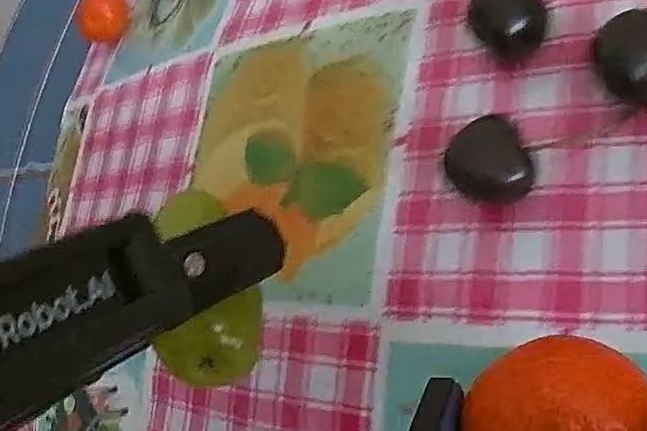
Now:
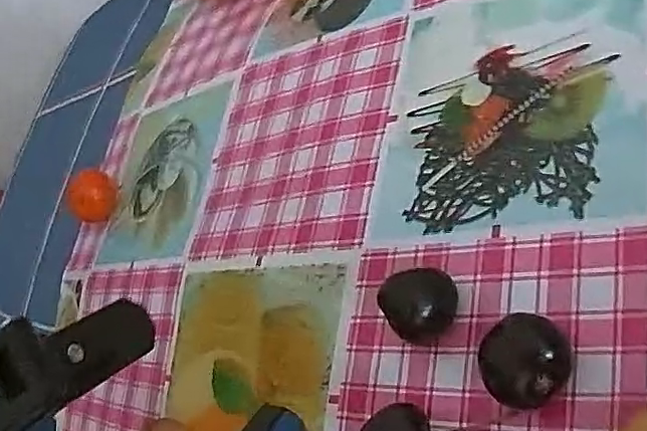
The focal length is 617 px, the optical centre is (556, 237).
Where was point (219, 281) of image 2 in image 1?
[257, 56]
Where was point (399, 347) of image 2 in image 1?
[479, 76]
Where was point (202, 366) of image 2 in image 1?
[234, 144]
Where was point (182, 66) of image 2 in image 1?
out of view
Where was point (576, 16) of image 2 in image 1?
out of view
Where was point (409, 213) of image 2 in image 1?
out of view
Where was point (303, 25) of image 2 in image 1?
out of view
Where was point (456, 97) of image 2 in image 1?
out of view
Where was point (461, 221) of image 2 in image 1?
out of view
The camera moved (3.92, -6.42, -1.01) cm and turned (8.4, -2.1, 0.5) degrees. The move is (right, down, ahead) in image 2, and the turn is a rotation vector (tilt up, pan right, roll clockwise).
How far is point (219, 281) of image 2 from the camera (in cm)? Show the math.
Match in image 1: (257, 56)
Lens distortion: too large to triangulate
Depth by eye ≈ 26.8 cm
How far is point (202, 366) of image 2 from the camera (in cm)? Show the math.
Match in image 1: (234, 144)
Lens distortion: too large to triangulate
Depth by eye ≈ 25.3 cm
